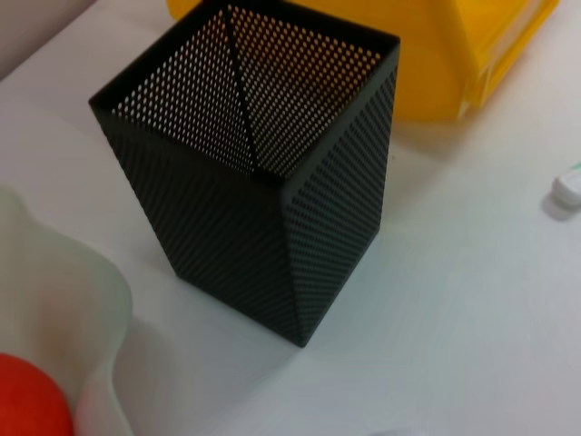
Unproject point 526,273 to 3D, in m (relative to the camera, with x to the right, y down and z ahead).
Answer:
(0.105, 0.023, 0.242)

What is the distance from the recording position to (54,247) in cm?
20.8

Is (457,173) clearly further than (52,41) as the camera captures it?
No

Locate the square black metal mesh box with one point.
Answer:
[262,181]

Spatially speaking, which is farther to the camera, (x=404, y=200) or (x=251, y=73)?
(x=404, y=200)

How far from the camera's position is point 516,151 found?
282mm

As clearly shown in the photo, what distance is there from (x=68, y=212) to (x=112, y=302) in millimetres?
105

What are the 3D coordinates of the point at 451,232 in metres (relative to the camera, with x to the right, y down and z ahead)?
(0.078, 0.006, 0.257)

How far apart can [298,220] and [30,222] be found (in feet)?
0.368

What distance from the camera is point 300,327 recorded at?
8.41 inches

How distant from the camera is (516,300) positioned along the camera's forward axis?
0.236m

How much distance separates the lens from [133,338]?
0.791 feet

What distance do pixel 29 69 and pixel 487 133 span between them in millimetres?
277

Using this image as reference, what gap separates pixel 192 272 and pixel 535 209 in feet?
0.527

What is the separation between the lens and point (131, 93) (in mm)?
182

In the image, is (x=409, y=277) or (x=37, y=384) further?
(x=409, y=277)

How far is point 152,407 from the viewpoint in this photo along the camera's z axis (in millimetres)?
223

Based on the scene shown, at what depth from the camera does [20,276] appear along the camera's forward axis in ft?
0.710
